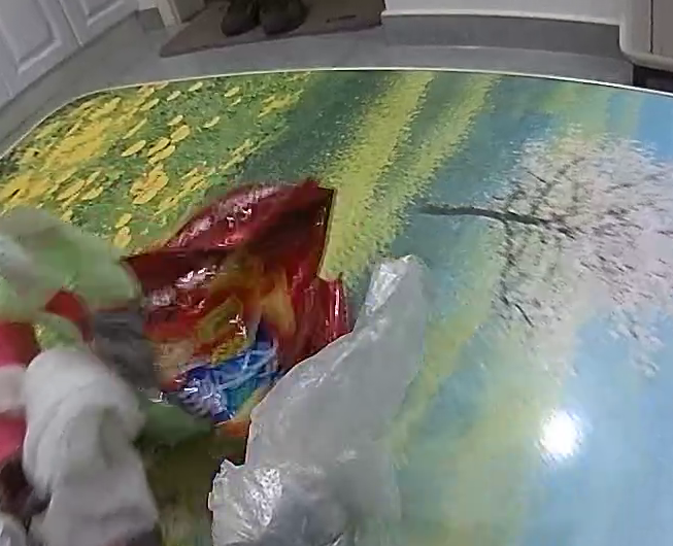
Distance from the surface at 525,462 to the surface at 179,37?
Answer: about 223.4 cm
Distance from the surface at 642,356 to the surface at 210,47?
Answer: about 197.4 cm
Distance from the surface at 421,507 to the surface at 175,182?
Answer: about 21.2 cm
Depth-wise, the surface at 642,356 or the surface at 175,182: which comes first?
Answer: the surface at 642,356
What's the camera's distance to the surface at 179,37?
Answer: about 211.6 cm
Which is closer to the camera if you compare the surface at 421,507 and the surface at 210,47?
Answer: the surface at 421,507
